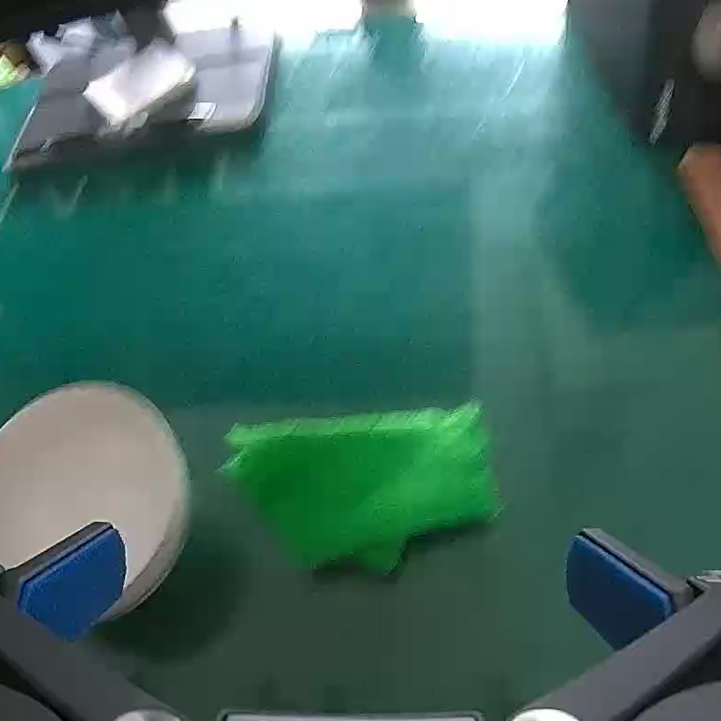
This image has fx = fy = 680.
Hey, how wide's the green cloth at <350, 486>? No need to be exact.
Approx. 7 centimeters.
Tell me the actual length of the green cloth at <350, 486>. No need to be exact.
Approx. 10 centimeters.
